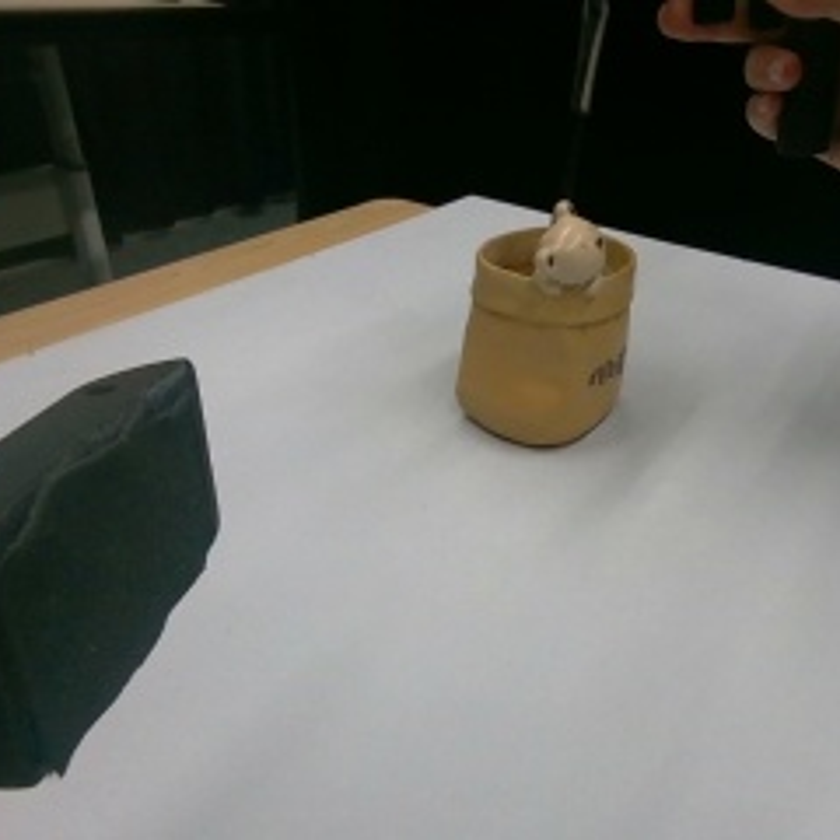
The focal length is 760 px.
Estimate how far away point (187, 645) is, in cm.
24.3
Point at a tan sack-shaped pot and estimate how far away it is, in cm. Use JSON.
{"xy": [544, 341], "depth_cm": 32.4}
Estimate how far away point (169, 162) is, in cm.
244.5
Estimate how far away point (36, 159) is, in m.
1.79
